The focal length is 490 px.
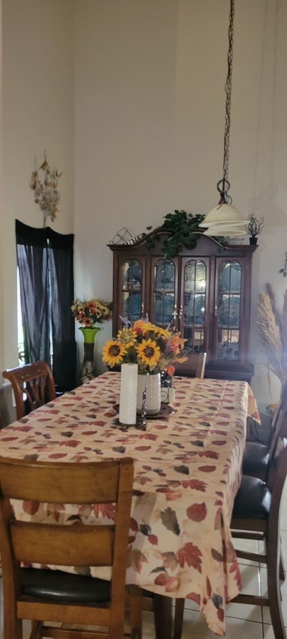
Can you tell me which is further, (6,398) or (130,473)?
(6,398)

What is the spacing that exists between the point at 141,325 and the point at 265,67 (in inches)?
129

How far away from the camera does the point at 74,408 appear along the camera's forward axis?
2.24 metres

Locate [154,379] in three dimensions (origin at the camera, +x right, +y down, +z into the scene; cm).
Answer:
(5, 26, 213)

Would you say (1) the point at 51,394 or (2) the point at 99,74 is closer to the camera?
(1) the point at 51,394

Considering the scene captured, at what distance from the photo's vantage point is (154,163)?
14.9 ft

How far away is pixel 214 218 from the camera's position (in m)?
2.58

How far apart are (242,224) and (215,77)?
2.48 meters

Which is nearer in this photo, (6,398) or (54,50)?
(6,398)

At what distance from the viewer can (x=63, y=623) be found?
2.01 m

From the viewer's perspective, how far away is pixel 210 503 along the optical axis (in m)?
1.32

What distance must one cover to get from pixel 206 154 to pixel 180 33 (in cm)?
112

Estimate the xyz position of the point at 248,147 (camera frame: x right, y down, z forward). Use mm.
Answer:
(924, -1512, 4324)

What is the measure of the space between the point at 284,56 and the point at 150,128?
1.30 metres

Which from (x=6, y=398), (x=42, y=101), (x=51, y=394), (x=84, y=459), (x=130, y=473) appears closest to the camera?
(x=130, y=473)

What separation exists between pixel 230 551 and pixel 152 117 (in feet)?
13.4

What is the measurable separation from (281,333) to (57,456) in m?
2.91

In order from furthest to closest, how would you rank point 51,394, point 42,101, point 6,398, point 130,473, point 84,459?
point 42,101
point 51,394
point 6,398
point 84,459
point 130,473

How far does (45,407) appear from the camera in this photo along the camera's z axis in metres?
2.23

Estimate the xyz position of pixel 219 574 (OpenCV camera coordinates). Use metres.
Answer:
(0.20, 0.66, 1.27)

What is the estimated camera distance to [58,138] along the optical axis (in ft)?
14.3

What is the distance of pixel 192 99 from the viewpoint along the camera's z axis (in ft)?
14.5

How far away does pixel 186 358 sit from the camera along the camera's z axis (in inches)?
93.4
